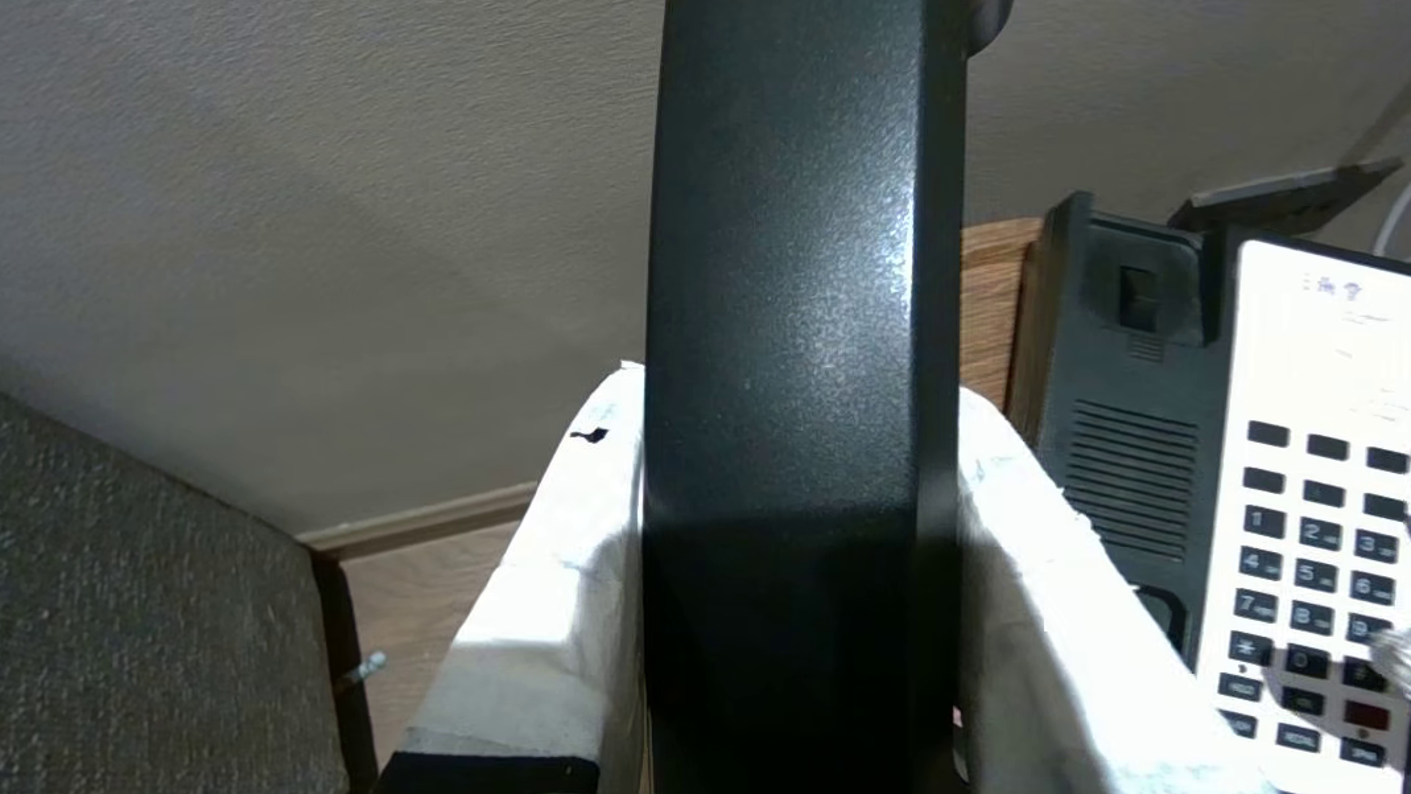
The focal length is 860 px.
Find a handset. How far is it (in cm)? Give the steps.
Pixel: (803, 287)
Opposite edges: (647, 391), (956, 419)
Size in pixels = √((956 − 647)² + (419 − 391)²) = 310 px
True size ≈ 3.2 cm
Distance from the camera = focal length × true size / size in pixels = 860 × 3.2 / 310 = 8.9 cm
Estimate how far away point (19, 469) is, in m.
0.44
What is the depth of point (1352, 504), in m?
0.30
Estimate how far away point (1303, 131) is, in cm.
55.4
